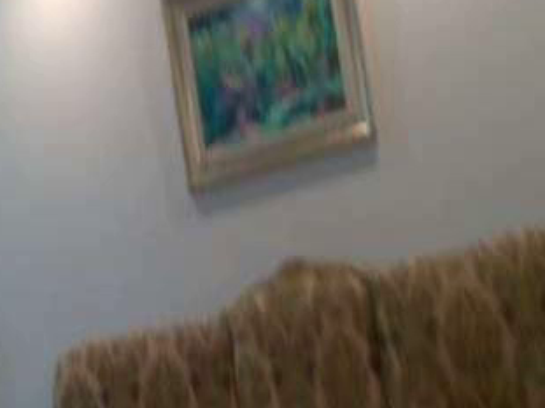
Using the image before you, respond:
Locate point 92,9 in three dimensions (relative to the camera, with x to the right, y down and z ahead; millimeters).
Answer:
(-812, -653, 2556)

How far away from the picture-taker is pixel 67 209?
2.486 meters

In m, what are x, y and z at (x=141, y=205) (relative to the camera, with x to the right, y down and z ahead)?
(-0.577, 0.005, 2.463)

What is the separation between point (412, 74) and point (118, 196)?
50.09 inches

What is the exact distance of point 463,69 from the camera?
2.399 metres

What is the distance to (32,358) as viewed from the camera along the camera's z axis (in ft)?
8.002

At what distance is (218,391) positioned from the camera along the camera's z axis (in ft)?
6.834

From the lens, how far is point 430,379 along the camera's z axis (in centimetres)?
198.0

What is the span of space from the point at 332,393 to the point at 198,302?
675 millimetres

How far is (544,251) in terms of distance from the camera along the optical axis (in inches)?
80.19

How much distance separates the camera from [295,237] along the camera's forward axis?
7.903 feet

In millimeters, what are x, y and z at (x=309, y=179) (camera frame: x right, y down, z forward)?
(142, -70, 2426)

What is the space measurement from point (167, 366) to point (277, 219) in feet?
2.168

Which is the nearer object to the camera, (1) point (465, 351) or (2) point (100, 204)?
(1) point (465, 351)

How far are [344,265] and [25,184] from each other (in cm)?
144.5

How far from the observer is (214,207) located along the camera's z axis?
2444mm

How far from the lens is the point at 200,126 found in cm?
247.0

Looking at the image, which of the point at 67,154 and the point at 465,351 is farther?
the point at 67,154

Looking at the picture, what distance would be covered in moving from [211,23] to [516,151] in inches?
49.81

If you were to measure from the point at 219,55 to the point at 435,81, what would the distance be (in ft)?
2.845

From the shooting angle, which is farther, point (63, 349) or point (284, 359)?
point (63, 349)
